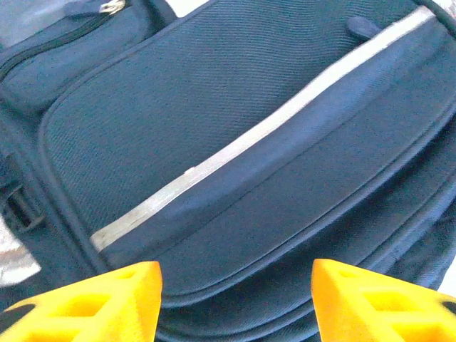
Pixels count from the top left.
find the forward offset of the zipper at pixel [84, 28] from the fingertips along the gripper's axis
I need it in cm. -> 14.4
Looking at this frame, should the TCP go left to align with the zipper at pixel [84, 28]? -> yep
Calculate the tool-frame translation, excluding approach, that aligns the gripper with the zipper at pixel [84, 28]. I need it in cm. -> left by 10.4, then up by 7.8
